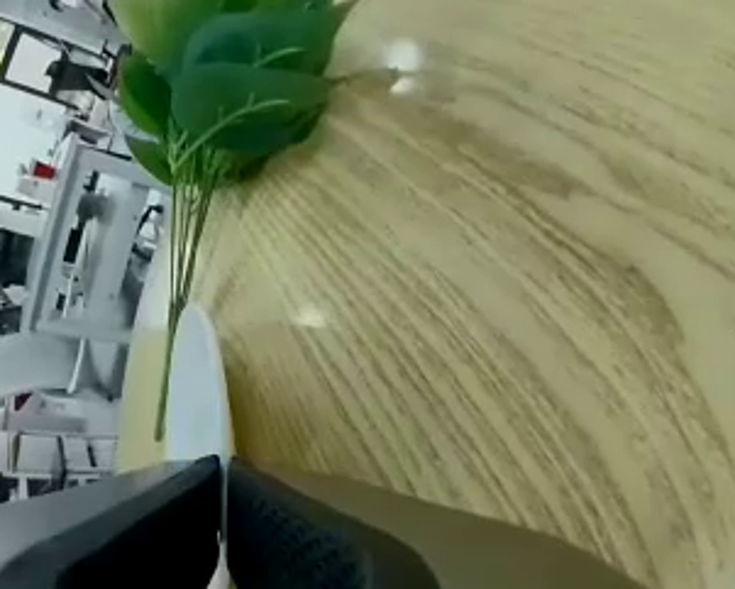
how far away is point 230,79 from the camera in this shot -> 13.2 centimeters
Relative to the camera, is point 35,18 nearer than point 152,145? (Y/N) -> N
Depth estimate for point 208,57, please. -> 12.9 centimeters
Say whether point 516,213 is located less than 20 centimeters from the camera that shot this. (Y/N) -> Y
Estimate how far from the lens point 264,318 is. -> 17.2 centimeters
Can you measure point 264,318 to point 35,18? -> 599.8 centimeters
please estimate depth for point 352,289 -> 14.4 centimeters
